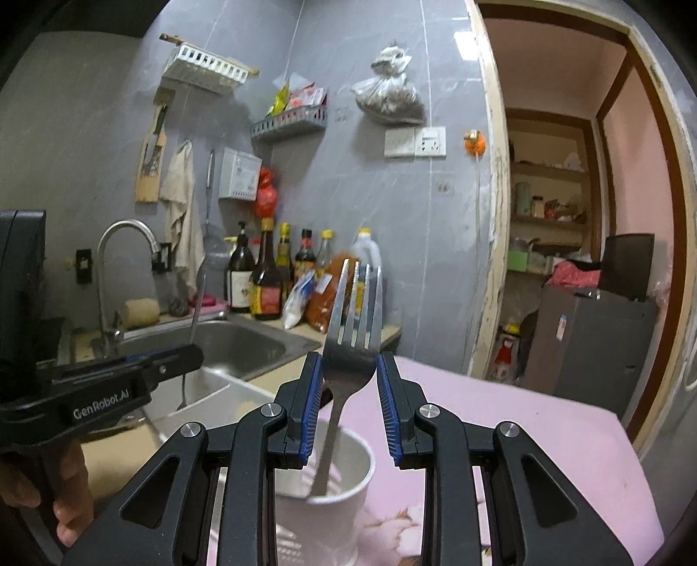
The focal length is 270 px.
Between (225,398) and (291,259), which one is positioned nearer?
(225,398)

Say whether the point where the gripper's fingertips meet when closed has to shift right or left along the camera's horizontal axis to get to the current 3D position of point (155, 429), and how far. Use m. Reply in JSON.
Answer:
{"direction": "left", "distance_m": 0.119}

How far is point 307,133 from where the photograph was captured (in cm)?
79.2

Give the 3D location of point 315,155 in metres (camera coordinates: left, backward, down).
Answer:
(0.098, -0.795, -0.441)

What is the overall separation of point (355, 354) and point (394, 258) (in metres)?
0.610

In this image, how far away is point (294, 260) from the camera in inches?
33.64

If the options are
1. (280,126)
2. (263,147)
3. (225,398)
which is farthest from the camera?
(263,147)

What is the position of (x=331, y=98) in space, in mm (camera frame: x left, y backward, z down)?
(48, -737, -652)

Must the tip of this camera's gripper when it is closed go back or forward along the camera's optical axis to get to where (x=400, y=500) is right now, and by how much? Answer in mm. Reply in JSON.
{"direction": "forward", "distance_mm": 60}

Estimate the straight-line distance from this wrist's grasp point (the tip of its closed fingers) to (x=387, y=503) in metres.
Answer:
0.172

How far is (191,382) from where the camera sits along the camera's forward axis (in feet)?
0.587

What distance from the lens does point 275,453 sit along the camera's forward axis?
67 mm

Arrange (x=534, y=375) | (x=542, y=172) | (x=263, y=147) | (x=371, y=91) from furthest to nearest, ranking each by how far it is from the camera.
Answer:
(x=542, y=172) → (x=534, y=375) → (x=263, y=147) → (x=371, y=91)

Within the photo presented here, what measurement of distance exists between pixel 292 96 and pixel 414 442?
997 mm

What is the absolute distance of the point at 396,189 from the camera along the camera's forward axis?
67.7 centimetres

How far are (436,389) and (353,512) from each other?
32.9 centimetres

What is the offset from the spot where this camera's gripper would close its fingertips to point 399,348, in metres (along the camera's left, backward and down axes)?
(-0.150, -0.599, 0.126)

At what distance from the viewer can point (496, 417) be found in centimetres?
30.2

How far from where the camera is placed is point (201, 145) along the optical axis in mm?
644

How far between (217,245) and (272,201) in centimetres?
23.0

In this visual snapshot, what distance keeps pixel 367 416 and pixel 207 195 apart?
0.750 m

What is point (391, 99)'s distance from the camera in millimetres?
554

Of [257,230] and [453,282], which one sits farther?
[257,230]

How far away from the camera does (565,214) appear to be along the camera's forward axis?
1.352 m

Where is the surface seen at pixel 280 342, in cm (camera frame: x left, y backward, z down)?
(14.5, -57.5, 11.6)

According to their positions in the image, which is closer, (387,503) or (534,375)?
(387,503)

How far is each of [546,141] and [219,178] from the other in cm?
214.4
